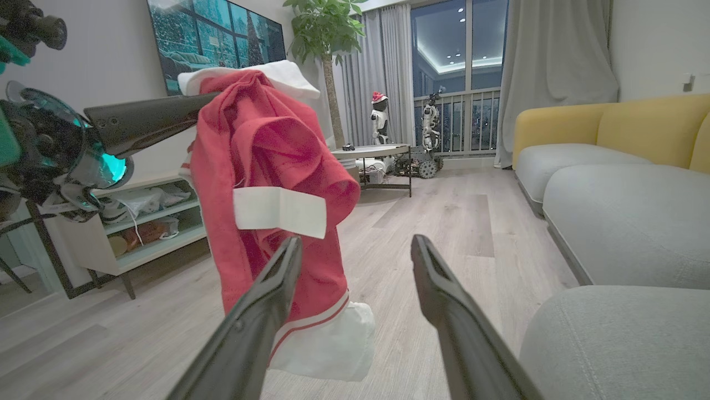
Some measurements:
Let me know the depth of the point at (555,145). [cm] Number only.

224.1

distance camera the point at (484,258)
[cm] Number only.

129.4

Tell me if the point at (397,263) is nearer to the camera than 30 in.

Nope

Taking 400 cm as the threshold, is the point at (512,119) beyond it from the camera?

Nope

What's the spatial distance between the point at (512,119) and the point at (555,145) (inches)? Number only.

42.8

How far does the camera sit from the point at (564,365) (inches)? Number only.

13.6

